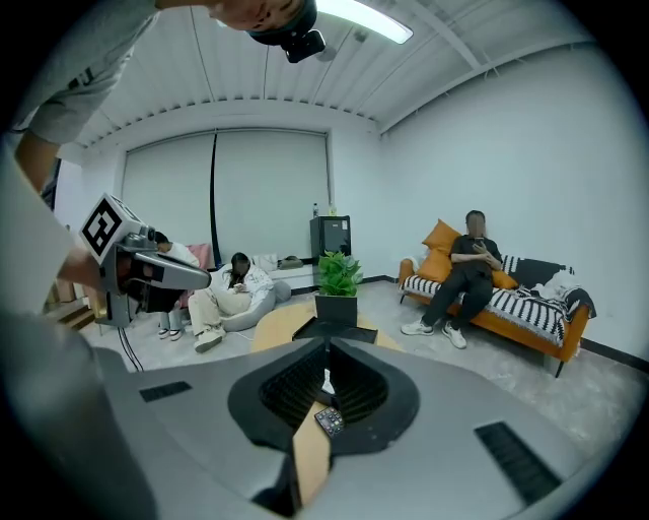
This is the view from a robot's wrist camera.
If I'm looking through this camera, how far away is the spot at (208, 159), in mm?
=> ~1683 mm.
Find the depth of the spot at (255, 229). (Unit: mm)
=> ~2071 mm.
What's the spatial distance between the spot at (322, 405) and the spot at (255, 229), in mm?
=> ~2210 mm.
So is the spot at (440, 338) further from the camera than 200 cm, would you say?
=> No.
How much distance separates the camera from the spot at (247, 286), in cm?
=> ~151.1 cm.
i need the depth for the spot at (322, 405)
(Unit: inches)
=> ~11.3 in.
